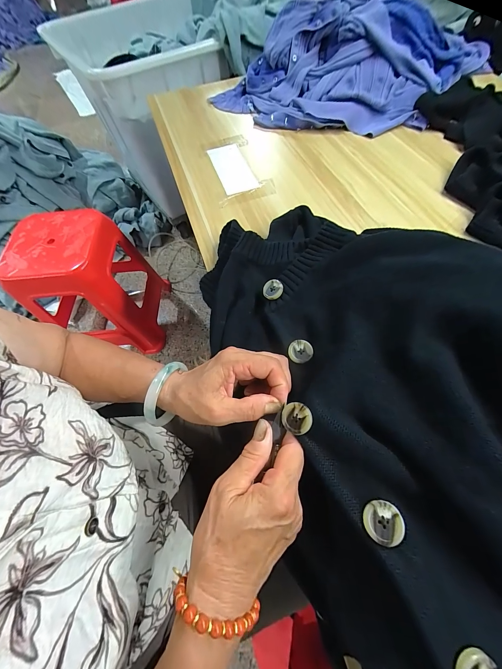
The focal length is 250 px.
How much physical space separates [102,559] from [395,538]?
0.241m

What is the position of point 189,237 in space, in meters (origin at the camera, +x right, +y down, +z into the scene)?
(-0.358, -0.567, 1.464)

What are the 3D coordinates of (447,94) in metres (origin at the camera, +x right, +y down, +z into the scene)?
(0.507, -0.617, 0.629)

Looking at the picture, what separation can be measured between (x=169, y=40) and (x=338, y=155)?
41.35 inches

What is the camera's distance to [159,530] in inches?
12.18

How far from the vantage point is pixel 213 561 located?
0.172 meters

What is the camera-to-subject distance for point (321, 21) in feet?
2.287

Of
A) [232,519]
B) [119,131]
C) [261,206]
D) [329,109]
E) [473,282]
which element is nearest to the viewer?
[232,519]

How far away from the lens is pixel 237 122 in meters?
0.705

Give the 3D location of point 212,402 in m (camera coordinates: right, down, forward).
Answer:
(-0.033, 0.060, 0.224)

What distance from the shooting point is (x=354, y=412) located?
216mm

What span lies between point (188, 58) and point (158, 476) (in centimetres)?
131.8

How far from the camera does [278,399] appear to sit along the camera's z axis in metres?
0.234

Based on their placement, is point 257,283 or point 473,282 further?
point 257,283

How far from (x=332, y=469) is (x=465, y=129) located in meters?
0.849

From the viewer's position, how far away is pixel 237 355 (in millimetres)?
235

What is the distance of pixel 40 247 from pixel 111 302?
0.870 ft

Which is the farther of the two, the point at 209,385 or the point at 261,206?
the point at 261,206

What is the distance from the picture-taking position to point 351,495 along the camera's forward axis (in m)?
0.191

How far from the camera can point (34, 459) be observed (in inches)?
7.44

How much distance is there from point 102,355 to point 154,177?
3.610 feet

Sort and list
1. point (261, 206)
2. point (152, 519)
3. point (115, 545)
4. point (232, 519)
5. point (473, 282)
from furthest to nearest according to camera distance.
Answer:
point (261, 206) → point (152, 519) → point (115, 545) → point (473, 282) → point (232, 519)
